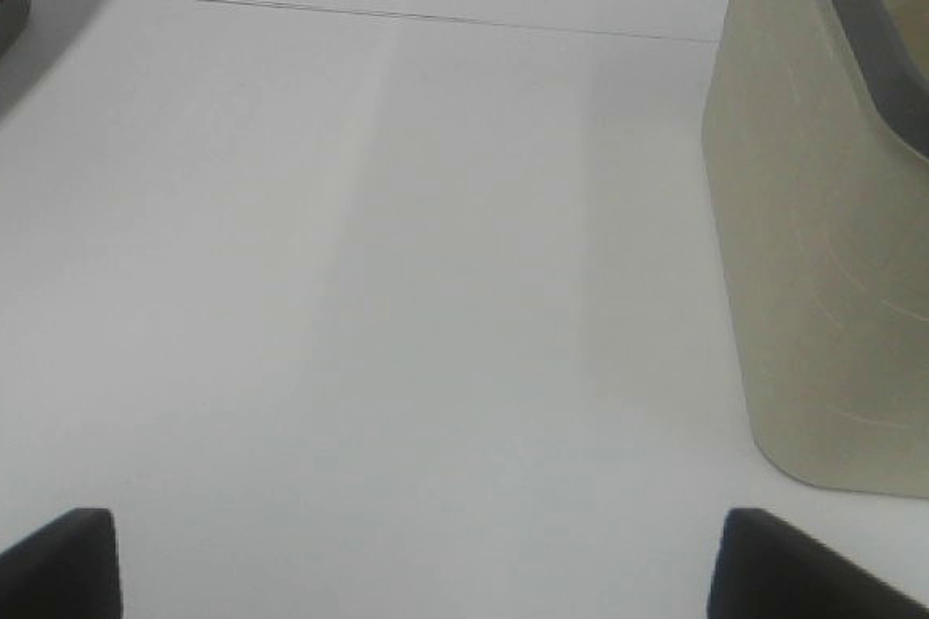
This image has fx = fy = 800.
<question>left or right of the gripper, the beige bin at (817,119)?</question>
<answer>Hmm, right.</answer>
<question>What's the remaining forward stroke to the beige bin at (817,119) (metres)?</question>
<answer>Roughly 0.243 metres.</answer>
